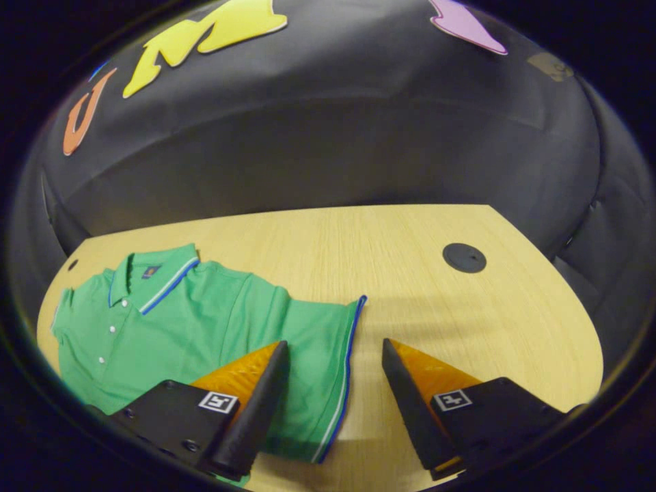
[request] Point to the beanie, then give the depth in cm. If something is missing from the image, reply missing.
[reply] missing
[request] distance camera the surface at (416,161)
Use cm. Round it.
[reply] roughly 28 centimetres
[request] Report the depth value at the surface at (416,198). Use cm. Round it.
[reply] roughly 33 centimetres
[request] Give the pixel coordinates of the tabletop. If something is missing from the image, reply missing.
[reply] (441,307)
